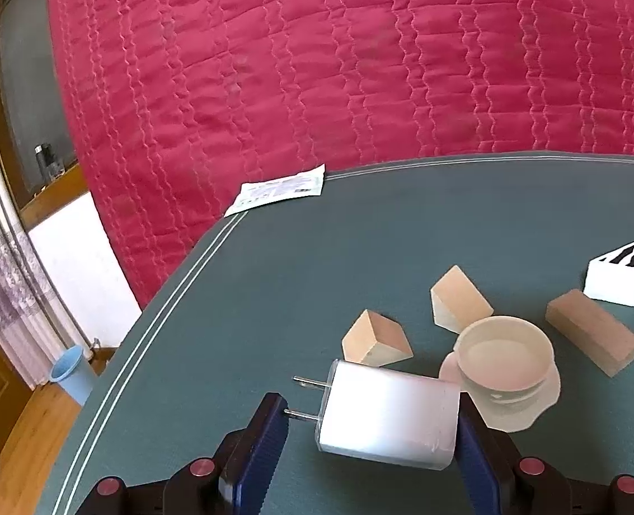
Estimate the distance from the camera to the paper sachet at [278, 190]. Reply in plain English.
The paper sachet at [278, 190] sits about 20 in away.
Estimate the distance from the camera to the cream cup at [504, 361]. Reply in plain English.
The cream cup at [504, 361] sits about 6 in away.
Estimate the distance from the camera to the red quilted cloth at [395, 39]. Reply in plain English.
The red quilted cloth at [395, 39] sits about 18 in away.
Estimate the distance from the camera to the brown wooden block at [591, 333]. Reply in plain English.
The brown wooden block at [591, 333] sits about 6 in away.
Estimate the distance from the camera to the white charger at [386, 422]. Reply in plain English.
The white charger at [386, 422] sits about 4 in away.
